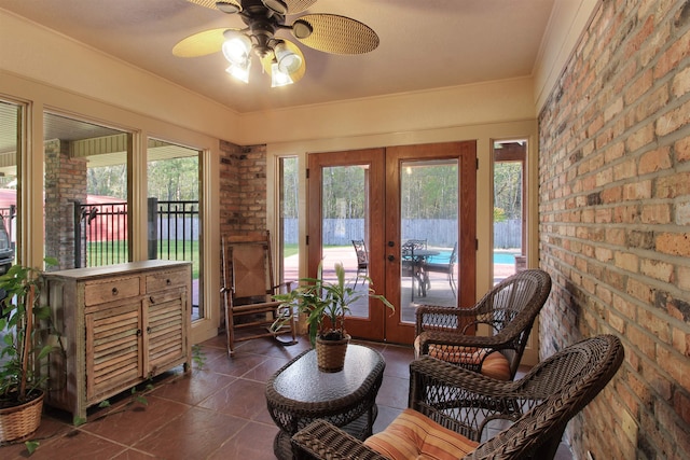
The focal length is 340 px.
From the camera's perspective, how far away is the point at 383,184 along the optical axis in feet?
11.6

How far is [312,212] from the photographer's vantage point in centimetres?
386

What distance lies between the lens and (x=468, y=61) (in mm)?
2750

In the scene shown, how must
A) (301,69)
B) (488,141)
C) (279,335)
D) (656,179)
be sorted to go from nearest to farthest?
1. (656,179)
2. (301,69)
3. (488,141)
4. (279,335)

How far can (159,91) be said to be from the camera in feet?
10.2

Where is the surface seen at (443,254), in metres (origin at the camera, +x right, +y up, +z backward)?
(0.98, -0.25, -3.41)

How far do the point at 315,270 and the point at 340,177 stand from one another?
1077 millimetres

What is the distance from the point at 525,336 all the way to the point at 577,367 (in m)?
0.87

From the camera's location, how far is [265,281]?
12.6 ft

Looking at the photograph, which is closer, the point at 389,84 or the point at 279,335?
the point at 389,84

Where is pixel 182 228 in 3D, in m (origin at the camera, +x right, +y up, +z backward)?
(-1.72, 0.01, -3.64)

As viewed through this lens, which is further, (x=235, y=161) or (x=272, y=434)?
(x=235, y=161)

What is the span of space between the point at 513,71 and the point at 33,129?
3.63 meters

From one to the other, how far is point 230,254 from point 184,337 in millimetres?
1017

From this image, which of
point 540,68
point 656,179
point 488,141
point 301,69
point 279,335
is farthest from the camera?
point 279,335

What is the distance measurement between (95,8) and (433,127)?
271 centimetres

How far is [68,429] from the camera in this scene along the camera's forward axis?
2.10 metres

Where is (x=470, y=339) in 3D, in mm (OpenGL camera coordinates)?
(711, -623, -1944)

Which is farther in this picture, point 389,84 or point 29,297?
point 389,84

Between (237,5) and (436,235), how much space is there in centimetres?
257

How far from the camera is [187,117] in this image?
3.41 metres

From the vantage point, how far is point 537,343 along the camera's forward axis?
10.1ft

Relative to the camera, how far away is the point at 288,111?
154 inches
